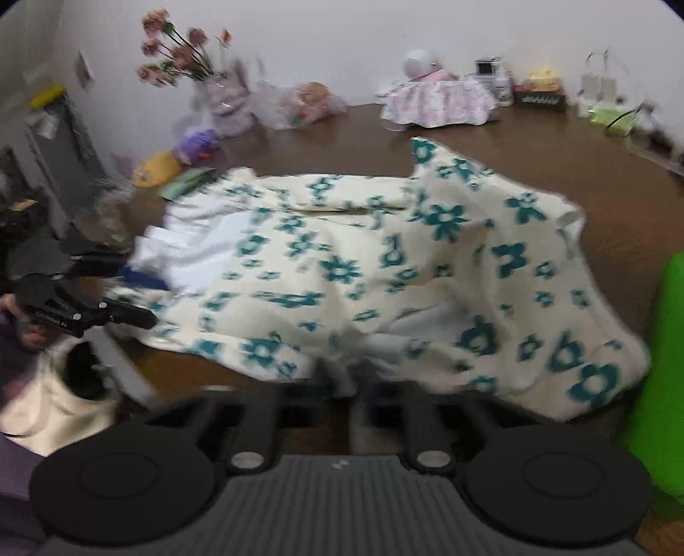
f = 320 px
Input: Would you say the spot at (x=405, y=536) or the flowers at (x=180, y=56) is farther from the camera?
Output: flowers at (x=180, y=56)
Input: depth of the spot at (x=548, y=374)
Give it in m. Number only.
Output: 0.133
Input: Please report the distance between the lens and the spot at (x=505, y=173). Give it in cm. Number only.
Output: 29.4
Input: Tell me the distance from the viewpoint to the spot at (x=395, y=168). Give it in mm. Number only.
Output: 370
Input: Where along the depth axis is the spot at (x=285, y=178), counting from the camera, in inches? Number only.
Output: 15.4
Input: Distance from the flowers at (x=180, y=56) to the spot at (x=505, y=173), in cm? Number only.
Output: 110.4
